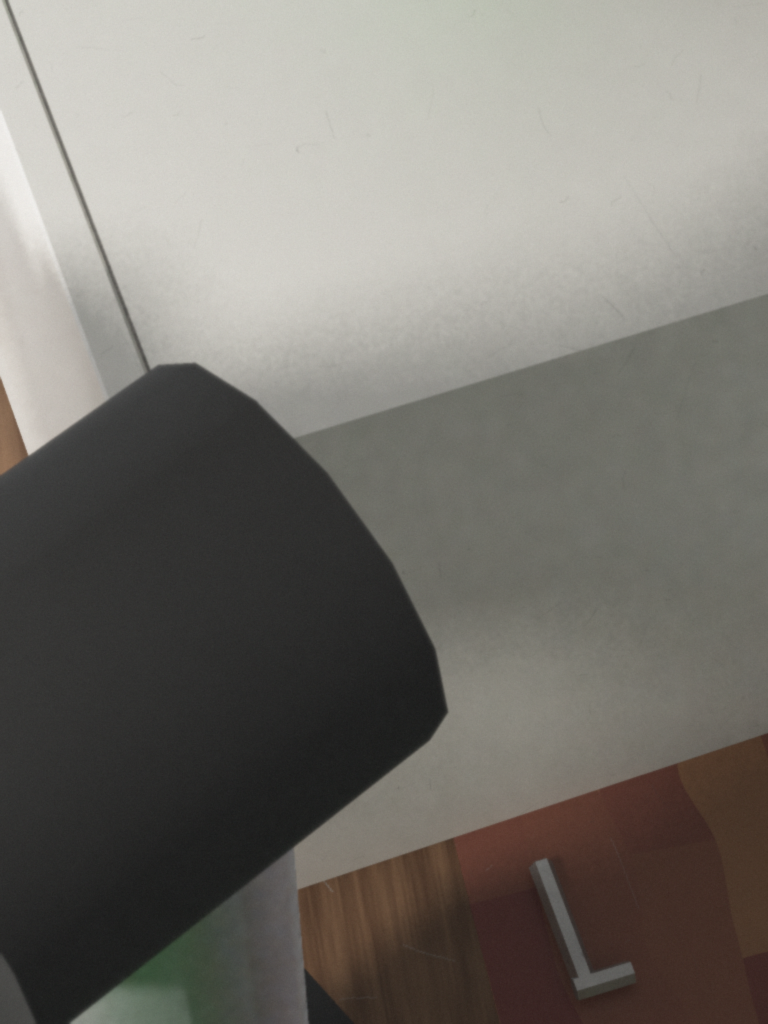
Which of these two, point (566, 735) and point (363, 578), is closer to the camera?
point (363, 578)

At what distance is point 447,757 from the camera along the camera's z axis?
105.4cm

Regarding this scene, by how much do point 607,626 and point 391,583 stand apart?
1.256 feet

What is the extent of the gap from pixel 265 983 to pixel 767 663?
15.10 inches

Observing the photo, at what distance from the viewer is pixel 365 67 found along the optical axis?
0.900 meters

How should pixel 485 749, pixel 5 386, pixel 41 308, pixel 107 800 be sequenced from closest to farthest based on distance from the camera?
pixel 107 800
pixel 41 308
pixel 485 749
pixel 5 386

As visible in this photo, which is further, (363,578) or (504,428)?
(504,428)

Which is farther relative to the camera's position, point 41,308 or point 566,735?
point 566,735

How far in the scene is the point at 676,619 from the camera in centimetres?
102.5

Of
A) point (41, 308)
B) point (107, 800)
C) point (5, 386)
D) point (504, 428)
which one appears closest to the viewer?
point (107, 800)

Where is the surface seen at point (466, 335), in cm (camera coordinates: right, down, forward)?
(2.3, -5.0, 85.2)

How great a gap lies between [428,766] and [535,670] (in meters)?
0.062

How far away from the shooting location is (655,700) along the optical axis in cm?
107.7

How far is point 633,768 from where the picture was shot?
1.123 m

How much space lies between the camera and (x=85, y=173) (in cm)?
88.0

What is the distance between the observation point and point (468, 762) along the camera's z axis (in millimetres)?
1064

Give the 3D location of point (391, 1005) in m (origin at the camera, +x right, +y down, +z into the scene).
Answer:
(0.003, 0.179, 1.085)

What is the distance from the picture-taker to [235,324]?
2.801 feet

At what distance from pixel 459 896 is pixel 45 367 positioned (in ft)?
0.855

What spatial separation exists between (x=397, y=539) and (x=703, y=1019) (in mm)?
273

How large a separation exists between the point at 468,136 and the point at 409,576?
13.9cm

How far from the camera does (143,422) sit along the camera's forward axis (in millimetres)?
647

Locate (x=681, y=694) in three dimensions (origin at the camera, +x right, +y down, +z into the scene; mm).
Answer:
(107, 66, 1080)
